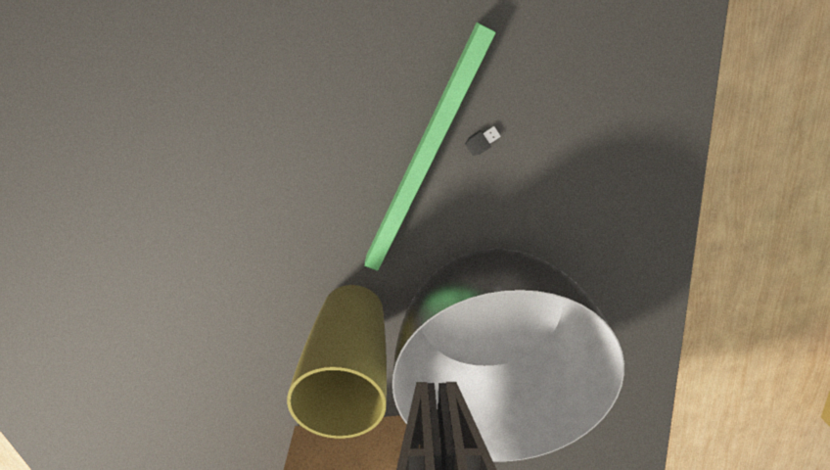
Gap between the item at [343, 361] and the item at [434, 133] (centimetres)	3.6 centimeters
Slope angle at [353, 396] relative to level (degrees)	87 deg
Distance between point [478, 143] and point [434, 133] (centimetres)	4.6 centimeters
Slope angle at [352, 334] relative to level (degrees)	87 deg
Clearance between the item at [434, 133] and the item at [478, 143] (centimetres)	2.4 centimeters
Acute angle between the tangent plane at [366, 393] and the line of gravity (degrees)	3 deg
